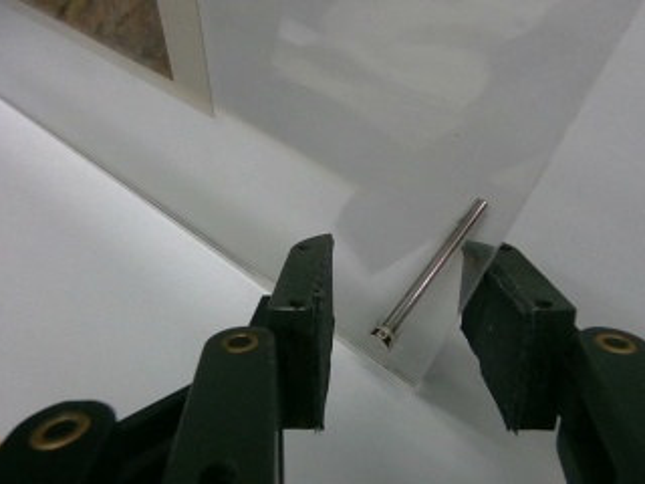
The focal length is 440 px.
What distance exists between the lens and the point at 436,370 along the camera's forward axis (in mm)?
126

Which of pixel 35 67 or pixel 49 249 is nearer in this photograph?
pixel 49 249

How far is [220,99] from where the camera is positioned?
0.188m

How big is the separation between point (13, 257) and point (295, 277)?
0.125 meters

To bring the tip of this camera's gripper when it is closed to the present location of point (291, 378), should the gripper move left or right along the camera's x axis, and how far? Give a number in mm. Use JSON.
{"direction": "left", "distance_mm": 24}

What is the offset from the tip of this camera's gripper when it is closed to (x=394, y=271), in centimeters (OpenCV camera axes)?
(0.4, 0.3, 2.6)

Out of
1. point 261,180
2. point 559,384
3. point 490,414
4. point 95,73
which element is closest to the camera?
point 559,384

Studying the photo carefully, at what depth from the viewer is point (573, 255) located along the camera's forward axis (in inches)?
5.49

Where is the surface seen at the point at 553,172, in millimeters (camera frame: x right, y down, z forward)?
(86, -26, 156)

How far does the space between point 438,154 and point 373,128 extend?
0.093 feet

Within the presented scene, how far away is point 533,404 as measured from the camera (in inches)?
2.80

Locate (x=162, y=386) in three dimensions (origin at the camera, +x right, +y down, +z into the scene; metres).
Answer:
(-0.047, 0.042, 0.133)

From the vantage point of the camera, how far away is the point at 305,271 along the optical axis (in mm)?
85

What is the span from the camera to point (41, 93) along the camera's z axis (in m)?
0.196

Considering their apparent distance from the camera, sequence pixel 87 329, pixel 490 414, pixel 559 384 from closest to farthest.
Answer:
pixel 559 384 < pixel 490 414 < pixel 87 329

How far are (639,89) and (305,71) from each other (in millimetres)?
143

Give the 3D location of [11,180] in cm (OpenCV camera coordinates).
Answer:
(-11.6, -2.3, 17.4)

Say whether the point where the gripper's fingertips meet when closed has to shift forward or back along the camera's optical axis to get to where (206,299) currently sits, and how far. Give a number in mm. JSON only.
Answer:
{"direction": "forward", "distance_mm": 34}

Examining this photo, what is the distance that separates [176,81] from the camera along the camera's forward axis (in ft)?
0.640

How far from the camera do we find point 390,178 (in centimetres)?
16.2

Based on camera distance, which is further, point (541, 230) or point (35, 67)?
point (35, 67)

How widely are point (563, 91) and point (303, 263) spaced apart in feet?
0.501

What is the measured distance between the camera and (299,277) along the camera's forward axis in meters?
0.083

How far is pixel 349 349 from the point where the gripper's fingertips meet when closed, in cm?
2.9

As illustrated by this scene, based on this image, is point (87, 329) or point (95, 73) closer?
point (87, 329)

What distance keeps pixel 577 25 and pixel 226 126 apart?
16.9 centimetres

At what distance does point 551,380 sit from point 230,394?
51mm
